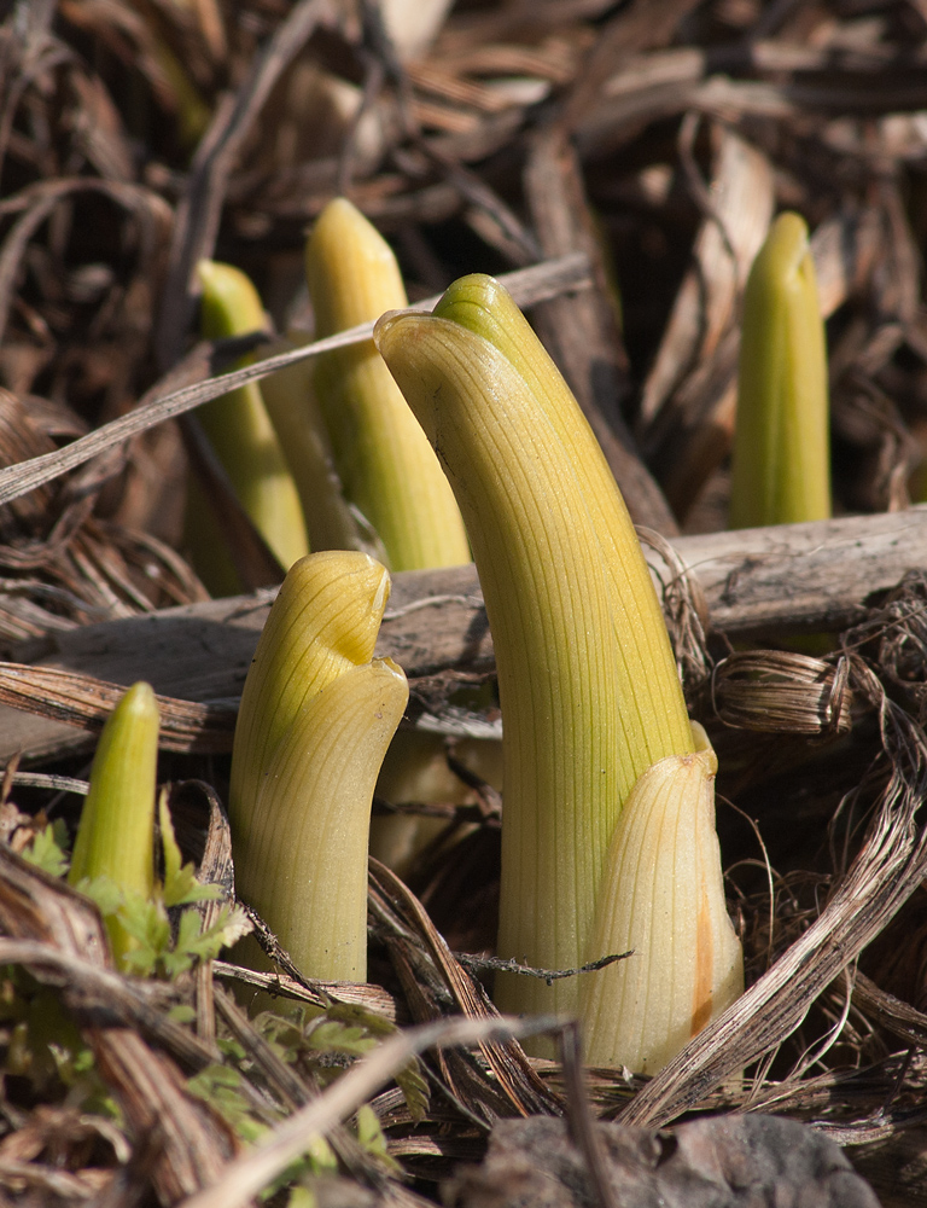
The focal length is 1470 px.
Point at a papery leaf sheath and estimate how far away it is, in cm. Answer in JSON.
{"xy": [663, 922], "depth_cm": 18.6}
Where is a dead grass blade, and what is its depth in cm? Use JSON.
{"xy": [458, 991], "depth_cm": 18.5}
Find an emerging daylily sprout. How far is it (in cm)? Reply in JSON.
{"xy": [551, 627], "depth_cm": 18.1}
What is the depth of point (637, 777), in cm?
18.6
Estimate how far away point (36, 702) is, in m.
0.196
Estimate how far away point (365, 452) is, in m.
0.232
